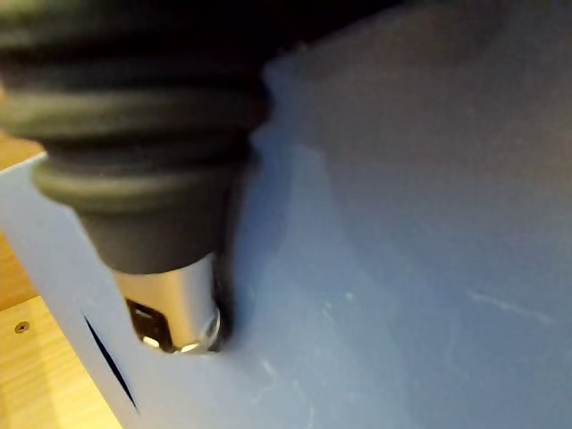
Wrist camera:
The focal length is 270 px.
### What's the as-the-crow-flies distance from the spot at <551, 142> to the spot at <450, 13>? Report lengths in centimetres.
4.3 cm

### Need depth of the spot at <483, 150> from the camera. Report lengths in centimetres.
7.6 cm

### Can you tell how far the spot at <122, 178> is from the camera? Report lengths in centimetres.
6.1 cm

